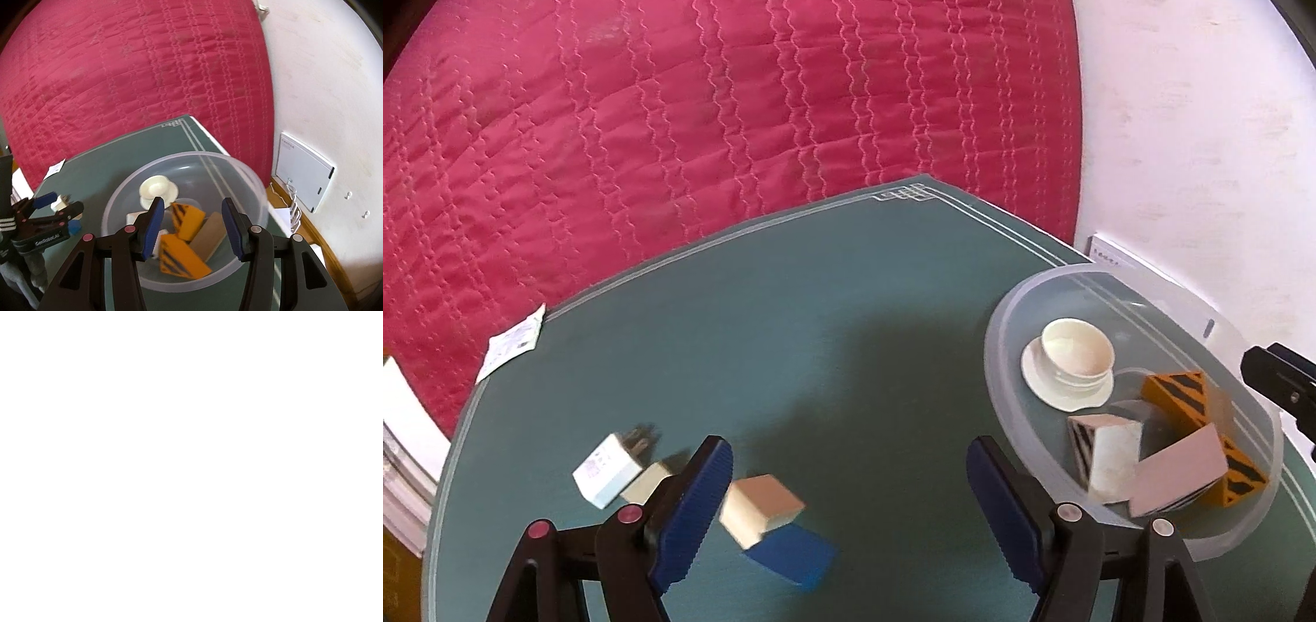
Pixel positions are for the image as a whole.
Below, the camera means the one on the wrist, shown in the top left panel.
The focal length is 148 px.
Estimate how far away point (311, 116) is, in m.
0.49
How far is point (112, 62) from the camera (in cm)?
43.6
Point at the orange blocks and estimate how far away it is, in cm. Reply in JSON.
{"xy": [186, 225], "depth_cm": 15.5}
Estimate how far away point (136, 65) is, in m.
0.47
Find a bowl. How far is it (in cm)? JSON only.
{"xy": [251, 177], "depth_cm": 18.7}
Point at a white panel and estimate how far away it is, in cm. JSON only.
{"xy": [304, 172], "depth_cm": 62.6}
